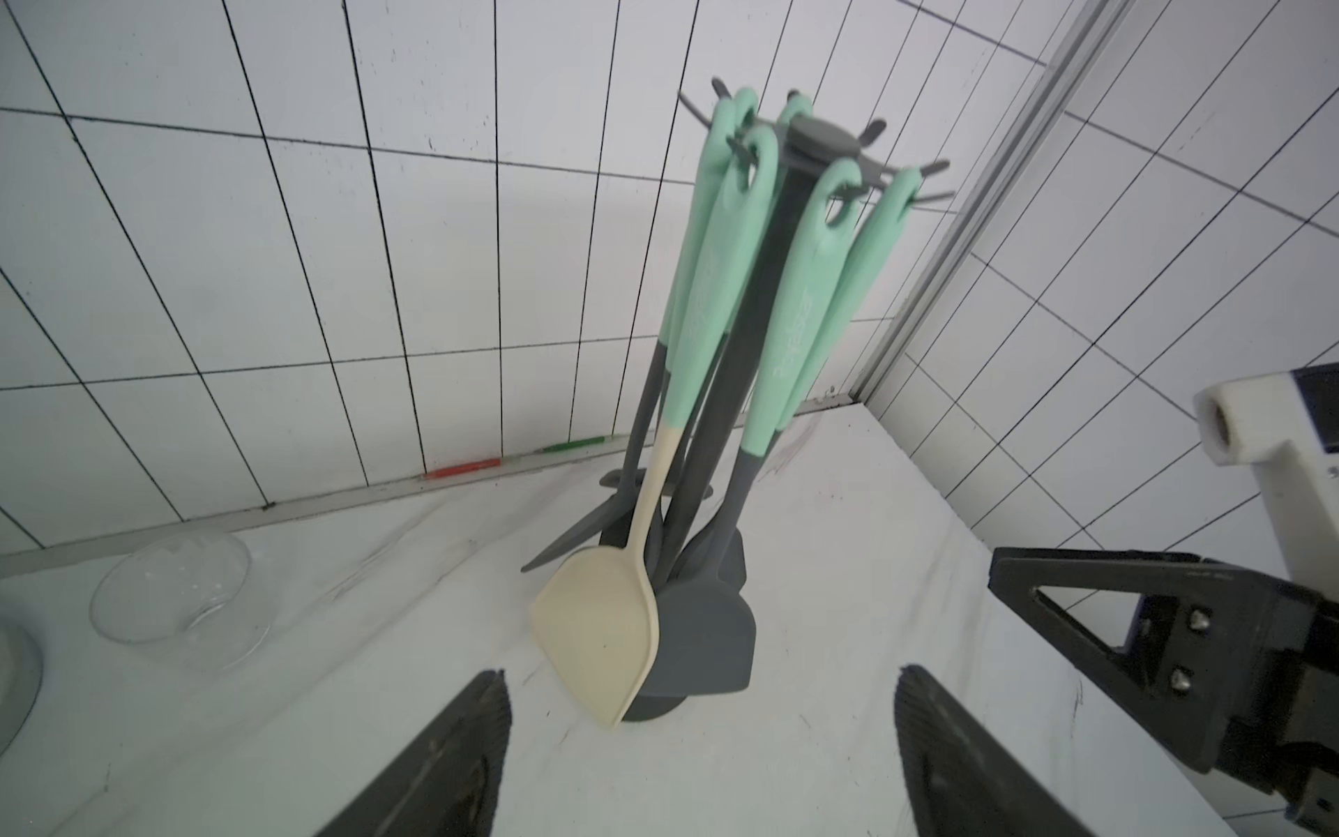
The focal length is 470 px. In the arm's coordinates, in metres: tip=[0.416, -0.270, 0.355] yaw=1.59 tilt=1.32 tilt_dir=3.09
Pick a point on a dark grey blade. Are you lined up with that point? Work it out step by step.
Dark grey blade: pixel (706, 638)
Going straight down, the gripper lands: below the image
Error right in the image ≈ 0.067 m
Error up in the image ≈ 0.103 m
Image right, in the arm's axes = (cos(yaw), sin(yaw)) = (cos(1.59), sin(1.59)) = (-0.019, 1.000)
Image up, in the arm's axes = (-sin(yaw), cos(yaw)) = (-1.000, -0.019)
Move = error right · image right + error up · image up = 0.067 · (-0.019, 1.000) + 0.103 · (-1.000, -0.019) = (-0.104, 0.065) m
Target = tip + move = (0.416, -0.270) + (-0.104, 0.065) = (0.312, -0.205) m
Distance to move = √((-0.104)² + 0.065²) = 0.123 m
Lined up (within 0.02 m)? 0.123 ≥ 0.02, so no
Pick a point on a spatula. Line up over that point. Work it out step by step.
Spatula: pixel (602, 638)
Going straight down, the gripper lands: below the image
Error right in the image ≈ 0.001 m
Error up in the image ≈ 0.097 m
Image right, in the arm's axes = (cos(yaw), sin(yaw)) = (cos(1.59), sin(1.59)) = (-0.019, 1.000)
Image up, in the arm's axes = (-sin(yaw), cos(yaw)) = (-1.000, -0.019)
Move = error right · image right + error up · image up = 0.001 · (-0.019, 1.000) + 0.097 · (-1.000, -0.019) = (-0.097, -0.001) m
Target = tip + move = (0.416, -0.270) + (-0.097, -0.001) = (0.319, -0.271) m
Distance to move = √((-0.097)² + (-0.001)²) = 0.097 m
Lined up already (within 0.02 m)? 0.097 ≥ 0.02, so no
